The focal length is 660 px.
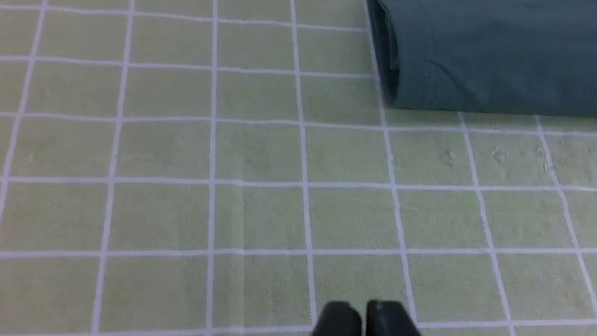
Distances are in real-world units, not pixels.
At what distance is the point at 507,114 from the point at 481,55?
0.044 meters

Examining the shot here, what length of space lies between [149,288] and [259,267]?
51 millimetres

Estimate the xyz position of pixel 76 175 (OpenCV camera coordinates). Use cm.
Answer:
(-10.9, 0.4, 33.4)

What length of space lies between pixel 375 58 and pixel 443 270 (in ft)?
0.475

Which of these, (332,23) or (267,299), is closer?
(267,299)

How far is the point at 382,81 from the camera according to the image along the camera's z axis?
39.3cm

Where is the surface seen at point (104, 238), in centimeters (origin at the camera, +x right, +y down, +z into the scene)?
(-9.0, 3.3, 31.6)

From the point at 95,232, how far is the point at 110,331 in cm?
5.0

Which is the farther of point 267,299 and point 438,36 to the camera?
point 438,36

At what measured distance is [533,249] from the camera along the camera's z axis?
1.106 ft

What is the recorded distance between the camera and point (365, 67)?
399 millimetres

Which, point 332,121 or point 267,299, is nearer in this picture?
point 267,299

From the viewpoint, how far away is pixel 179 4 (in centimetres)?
41.1

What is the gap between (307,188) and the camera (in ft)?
1.128

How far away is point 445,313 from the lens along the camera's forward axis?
312 millimetres

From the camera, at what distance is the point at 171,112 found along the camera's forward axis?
14.26 inches

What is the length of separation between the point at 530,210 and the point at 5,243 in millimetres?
262

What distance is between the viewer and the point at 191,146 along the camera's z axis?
35.1 centimetres

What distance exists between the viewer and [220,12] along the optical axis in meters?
0.411

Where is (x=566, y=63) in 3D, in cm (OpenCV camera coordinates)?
(15.5, -6.0, 37.1)

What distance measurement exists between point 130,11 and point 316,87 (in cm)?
12.0
